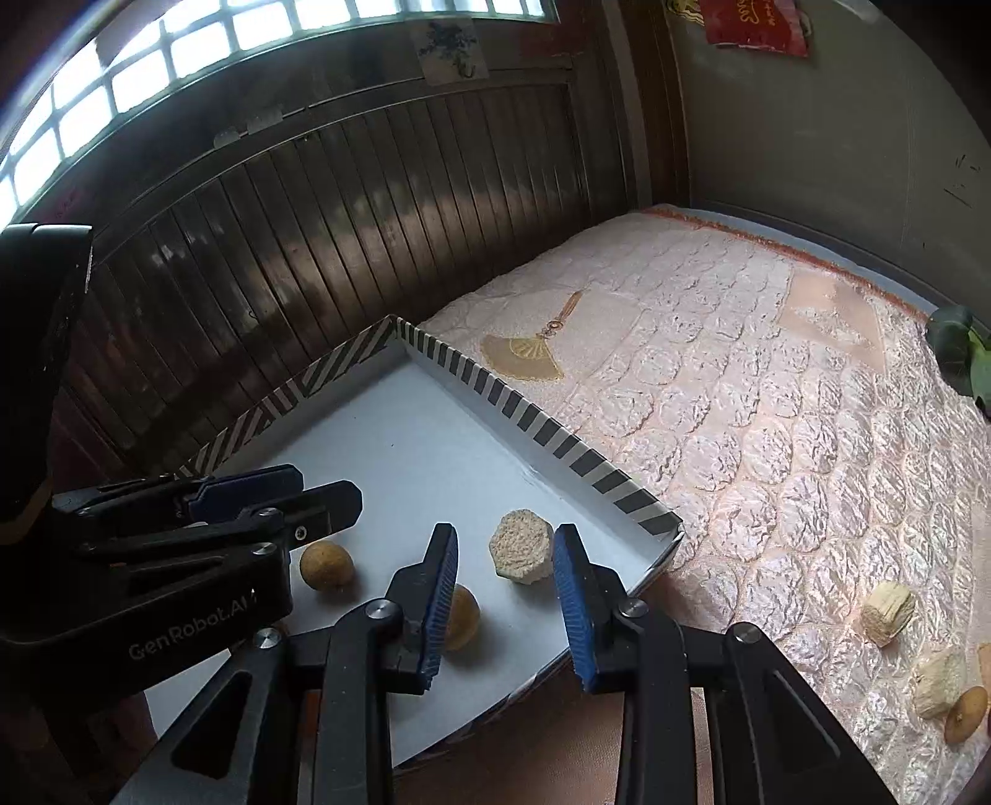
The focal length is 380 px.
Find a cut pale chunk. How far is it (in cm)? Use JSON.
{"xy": [521, 540], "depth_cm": 13.6}
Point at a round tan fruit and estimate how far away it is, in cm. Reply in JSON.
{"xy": [325, 563], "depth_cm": 14.6}
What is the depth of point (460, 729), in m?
0.08
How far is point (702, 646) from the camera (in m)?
0.06
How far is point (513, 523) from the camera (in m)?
0.14
